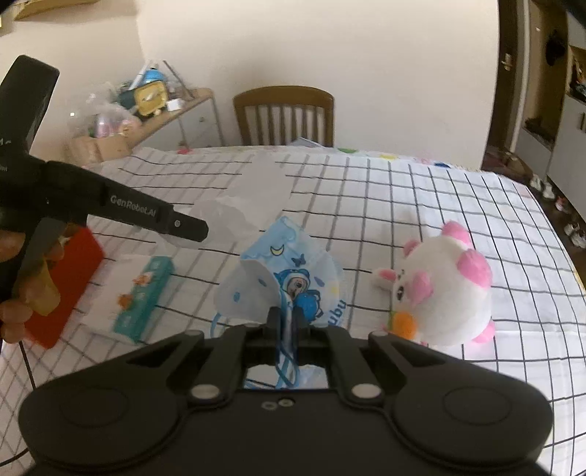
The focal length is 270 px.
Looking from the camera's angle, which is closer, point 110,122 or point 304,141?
point 110,122

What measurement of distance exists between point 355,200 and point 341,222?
0.181ft

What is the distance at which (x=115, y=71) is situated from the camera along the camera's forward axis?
2.754 ft

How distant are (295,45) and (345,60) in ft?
0.71

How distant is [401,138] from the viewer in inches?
42.61

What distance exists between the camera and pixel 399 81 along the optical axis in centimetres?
90.6

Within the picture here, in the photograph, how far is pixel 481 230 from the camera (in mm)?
317

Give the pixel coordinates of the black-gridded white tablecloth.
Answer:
(457, 205)

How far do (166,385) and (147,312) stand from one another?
0.802ft

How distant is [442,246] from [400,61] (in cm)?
104.9

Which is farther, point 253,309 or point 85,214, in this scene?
point 253,309

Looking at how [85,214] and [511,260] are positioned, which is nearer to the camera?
[85,214]

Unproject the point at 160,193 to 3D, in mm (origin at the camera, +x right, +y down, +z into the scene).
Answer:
(-239, -105, 468)

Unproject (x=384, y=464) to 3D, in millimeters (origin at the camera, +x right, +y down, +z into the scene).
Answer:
(17, 38, 34)

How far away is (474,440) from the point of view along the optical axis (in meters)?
0.03

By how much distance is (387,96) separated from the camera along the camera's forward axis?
967 mm

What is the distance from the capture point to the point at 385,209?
1.202ft

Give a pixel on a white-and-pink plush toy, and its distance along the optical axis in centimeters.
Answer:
(443, 289), 16.9 centimeters

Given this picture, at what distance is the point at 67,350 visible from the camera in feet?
0.77
